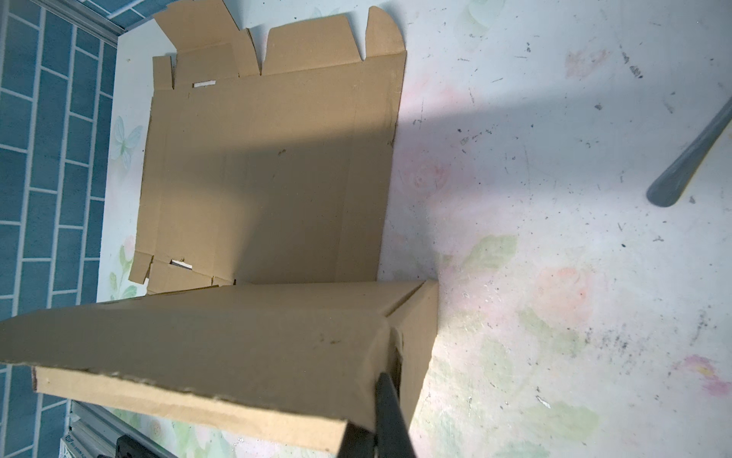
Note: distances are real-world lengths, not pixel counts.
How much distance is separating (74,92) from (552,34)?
2.746 ft

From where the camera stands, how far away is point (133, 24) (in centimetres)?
55.1

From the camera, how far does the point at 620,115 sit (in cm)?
20.5

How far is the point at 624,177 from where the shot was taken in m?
0.202

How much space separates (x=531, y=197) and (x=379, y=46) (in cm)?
21.9

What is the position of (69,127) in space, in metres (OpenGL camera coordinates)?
(-0.618, 0.215, -0.527)

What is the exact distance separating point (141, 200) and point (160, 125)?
13.2cm

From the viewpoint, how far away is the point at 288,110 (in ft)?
1.114

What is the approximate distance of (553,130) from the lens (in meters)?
0.223

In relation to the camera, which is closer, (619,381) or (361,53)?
(619,381)

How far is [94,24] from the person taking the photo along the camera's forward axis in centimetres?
54.3

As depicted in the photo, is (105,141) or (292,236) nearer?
(292,236)

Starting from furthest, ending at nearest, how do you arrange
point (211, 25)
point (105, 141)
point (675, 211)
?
point (105, 141)
point (211, 25)
point (675, 211)

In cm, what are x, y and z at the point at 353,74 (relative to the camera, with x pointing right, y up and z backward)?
(-2.1, 18.0, -30.2)

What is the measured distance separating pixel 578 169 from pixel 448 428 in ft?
0.805

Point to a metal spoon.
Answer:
(689, 158)

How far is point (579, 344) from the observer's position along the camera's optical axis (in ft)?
0.685

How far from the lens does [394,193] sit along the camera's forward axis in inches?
10.94
